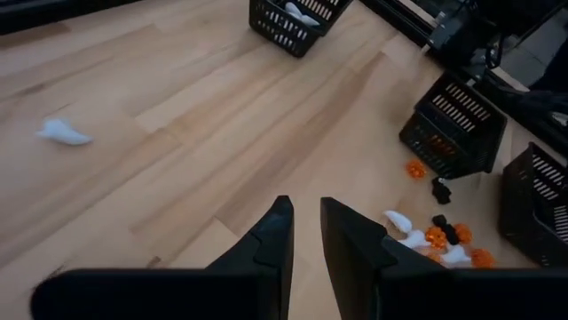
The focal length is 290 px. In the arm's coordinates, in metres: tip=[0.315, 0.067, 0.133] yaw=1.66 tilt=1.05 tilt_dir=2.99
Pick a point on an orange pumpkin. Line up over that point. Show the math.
Orange pumpkin: at (437, 239)
Spot straight below the gripper: (229, 294)
Offset right in the picture ≈ 0.212 m
Offset up in the picture ≈ 0.068 m
Picture right, in the arm's axes = (cos(yaw), sin(yaw)) = (cos(1.66), sin(1.66)) = (-0.089, 0.996)
Picture up, in the arm's axes = (-sin(yaw), cos(yaw)) = (-0.996, -0.089)
Move = offset right * picture right + offset up * picture up = 0.212 * (-0.089, 0.996) + 0.068 * (-0.996, -0.089) = (-0.087, 0.205) m
New position = tip + move = (0.315, 0.067) + (-0.087, 0.205) = (0.228, 0.272) m
Length of the move = sqrt((-0.087)^2 + 0.205^2) = 0.223 m
Lined up before moving (within 0.02 m)? 0.223 >= 0.02, so no
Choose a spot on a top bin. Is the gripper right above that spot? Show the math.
Top bin: at (454, 127)
Spot straight below the gripper: (229, 294)
Offset right in the picture ≈ 0.319 m
Offset up in the picture ≈ 0.263 m
Picture right, in the arm's axes = (cos(yaw), sin(yaw)) = (cos(1.66), sin(1.66)) = (-0.089, 0.996)
Picture up, in the arm's axes = (-sin(yaw), cos(yaw)) = (-0.996, -0.089)
Move = offset right * picture right + offset up * picture up = 0.319 * (-0.089, 0.996) + 0.263 * (-0.996, -0.089) = (-0.290, 0.294) m
New position = tip + move = (0.315, 0.067) + (-0.290, 0.294) = (0.025, 0.361) m
Length of the move = sqrt((-0.290)^2 + 0.294^2) = 0.413 m
Lined up (within 0.02 m)? 0.413 >= 0.02, so no
